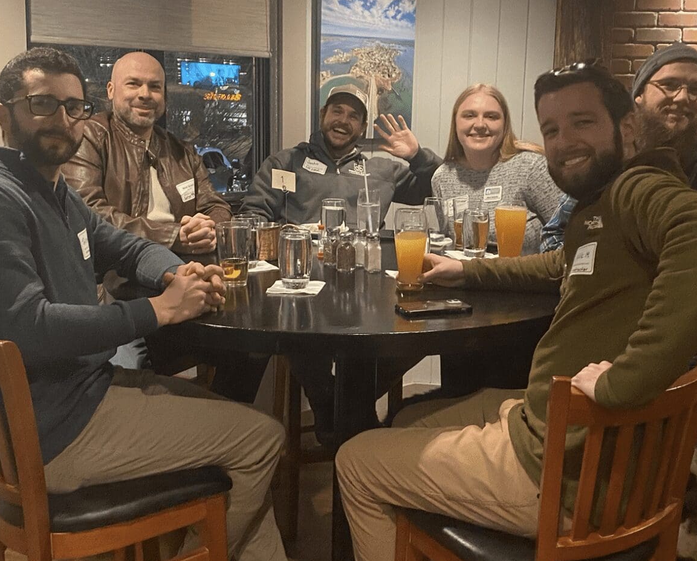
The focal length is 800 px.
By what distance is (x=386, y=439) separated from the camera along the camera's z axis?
1.66 m

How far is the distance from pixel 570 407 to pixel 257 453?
2.66 ft

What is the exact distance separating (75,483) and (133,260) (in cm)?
68

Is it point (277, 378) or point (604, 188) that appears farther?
point (277, 378)

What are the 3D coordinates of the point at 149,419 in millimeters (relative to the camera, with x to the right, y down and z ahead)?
(-432, 301, 1723)

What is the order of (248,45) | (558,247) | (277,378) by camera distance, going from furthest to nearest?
(248,45)
(277,378)
(558,247)

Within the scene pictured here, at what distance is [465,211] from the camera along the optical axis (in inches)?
94.3

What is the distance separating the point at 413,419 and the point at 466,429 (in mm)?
266

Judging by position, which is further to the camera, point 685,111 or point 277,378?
point 277,378

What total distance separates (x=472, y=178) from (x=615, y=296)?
189 centimetres

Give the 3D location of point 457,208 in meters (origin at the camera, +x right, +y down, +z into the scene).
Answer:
(0.35, -0.23, 2.57)

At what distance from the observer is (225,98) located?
360 cm

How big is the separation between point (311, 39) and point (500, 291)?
6.70 ft

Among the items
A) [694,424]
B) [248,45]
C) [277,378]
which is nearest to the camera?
[694,424]

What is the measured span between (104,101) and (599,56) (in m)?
2.30

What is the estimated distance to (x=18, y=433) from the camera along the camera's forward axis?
143cm

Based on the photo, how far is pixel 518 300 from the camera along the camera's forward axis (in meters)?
1.93

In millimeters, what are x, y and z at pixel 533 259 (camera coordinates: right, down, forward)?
(469, -54, 2021)

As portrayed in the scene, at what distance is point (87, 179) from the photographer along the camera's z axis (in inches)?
114

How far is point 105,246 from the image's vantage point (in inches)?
83.2

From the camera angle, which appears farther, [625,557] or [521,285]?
[521,285]

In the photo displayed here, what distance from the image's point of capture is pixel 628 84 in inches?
151

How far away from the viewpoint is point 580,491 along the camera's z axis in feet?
4.33
